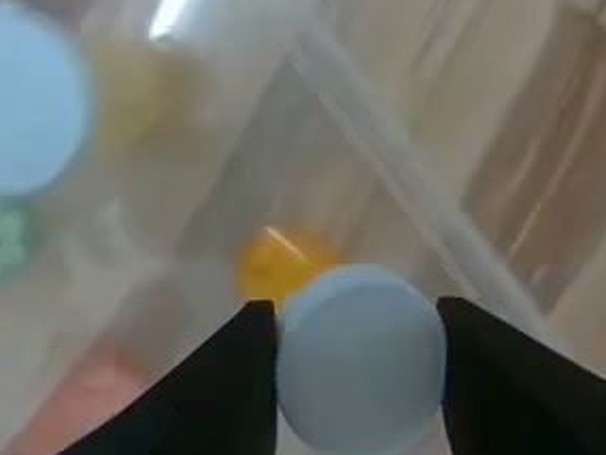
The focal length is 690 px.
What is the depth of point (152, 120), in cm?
15.9
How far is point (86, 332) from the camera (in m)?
0.174
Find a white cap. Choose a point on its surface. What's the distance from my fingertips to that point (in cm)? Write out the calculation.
Where the fingertips would meet: at (355, 331), depth ≈ 11.0 cm
White cap: at (362, 332), depth ≈ 8.9 cm
Forward = object depth − fingertip depth = 8.9 − 11.0 = -2.1 cm
Right of the fingertips ≈ -0.1 cm
Down from the fingertips ≈ -0.3 cm
Distance = √(forward² + right² + down²) = √((-2.1)² + (-0.1)² + (-0.3)²) = 2.1 cm
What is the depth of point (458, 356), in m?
0.092
